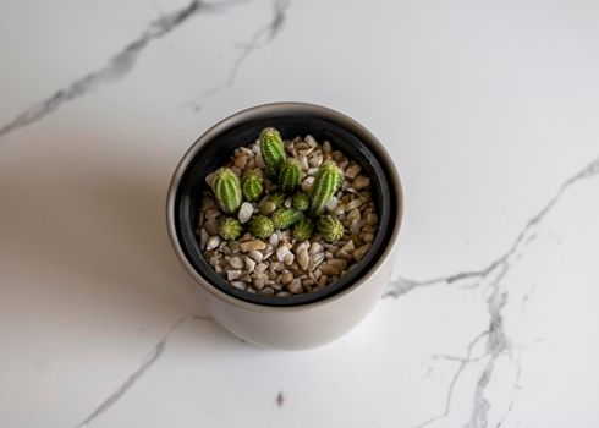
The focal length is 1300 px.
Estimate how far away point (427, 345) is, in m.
0.666
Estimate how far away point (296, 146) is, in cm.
64.1
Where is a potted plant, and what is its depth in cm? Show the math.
Position in the image: (287, 223)
Endpoints: (275, 103), (297, 347)
Size in the image = √((297 − 275)² + (347 − 103)²) = 245 px
Physical size ≈ 11.7 cm
Depth = focal length × physical size / size in the image = 1300 × 11.7 / 245 = 62.1 cm
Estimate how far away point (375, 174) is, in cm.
61.9
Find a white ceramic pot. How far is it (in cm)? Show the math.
Position in the image: (306, 308)
Endpoints: (262, 105), (306, 347)
Size in the image = √((306 − 262)² + (347 − 105)²) = 246 px
Physical size ≈ 11.7 cm
Depth = focal length × physical size / size in the image = 1300 × 11.7 / 246 = 61.8 cm
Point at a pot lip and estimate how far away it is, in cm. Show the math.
Position in the image: (267, 111)
Endpoints: (166, 217), (399, 177)
Size in the image = √((399 − 166)² + (217 − 177)²) = 236 px
Physical size ≈ 11.4 cm
Depth = focal length × physical size / size in the image = 1300 × 11.4 / 236 = 62.8 cm
